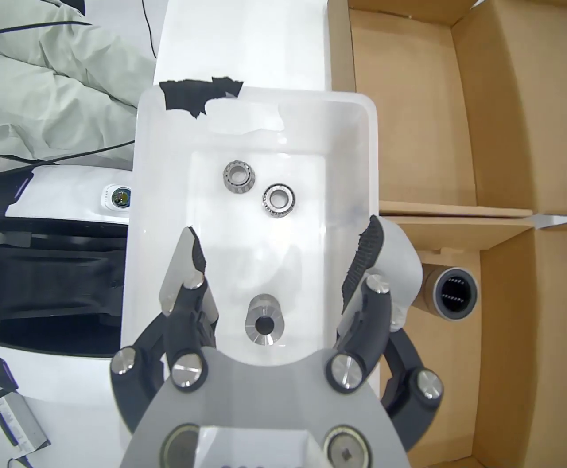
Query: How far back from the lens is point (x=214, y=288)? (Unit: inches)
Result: About 9.6 in.
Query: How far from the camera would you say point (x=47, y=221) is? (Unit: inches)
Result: About 17.9 in.
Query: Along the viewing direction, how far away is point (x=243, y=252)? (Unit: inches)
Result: About 9.9 in.
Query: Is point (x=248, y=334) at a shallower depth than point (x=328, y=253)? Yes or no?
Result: Yes.
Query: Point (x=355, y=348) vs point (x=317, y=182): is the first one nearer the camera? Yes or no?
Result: Yes.
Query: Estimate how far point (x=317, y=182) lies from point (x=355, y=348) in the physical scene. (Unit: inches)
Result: About 8.6 in.
